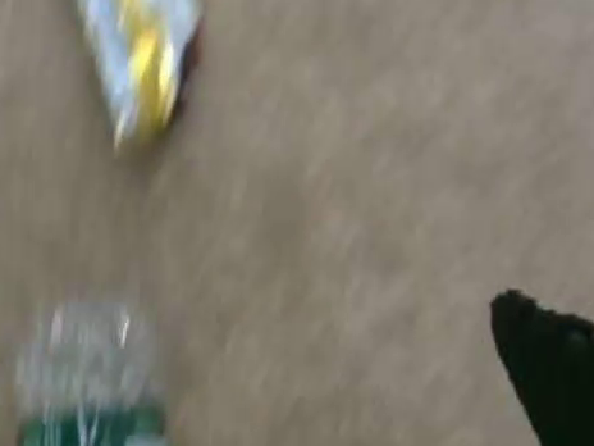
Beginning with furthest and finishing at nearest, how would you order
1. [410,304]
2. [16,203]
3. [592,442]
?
[410,304] > [16,203] > [592,442]

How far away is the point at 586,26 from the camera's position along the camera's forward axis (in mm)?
496

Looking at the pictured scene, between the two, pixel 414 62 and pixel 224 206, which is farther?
pixel 414 62

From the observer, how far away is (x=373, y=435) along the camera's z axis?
33.2 centimetres

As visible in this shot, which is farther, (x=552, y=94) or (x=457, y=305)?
(x=552, y=94)

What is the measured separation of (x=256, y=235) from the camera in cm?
34.6

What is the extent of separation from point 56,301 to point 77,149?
0.219ft

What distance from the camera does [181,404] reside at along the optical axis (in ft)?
0.987

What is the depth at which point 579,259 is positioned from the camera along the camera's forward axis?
1.378ft

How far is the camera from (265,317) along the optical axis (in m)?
0.332

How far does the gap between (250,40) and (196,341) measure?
0.491 feet

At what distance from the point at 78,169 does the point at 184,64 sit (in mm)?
80

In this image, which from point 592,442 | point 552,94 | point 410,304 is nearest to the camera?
point 592,442

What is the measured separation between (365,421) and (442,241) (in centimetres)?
10.1

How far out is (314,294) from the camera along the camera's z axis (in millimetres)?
347

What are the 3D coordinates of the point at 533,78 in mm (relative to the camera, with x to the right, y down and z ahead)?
(154, -70, 459)

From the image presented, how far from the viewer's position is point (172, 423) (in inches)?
11.64

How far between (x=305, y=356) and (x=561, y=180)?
0.207 m

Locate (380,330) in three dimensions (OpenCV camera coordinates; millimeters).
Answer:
(45, 45, 354)

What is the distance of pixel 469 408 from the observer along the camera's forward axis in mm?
357

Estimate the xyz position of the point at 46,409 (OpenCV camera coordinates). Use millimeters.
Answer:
(-101, 56, 236)

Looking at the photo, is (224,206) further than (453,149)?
No

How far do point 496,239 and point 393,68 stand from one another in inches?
4.00
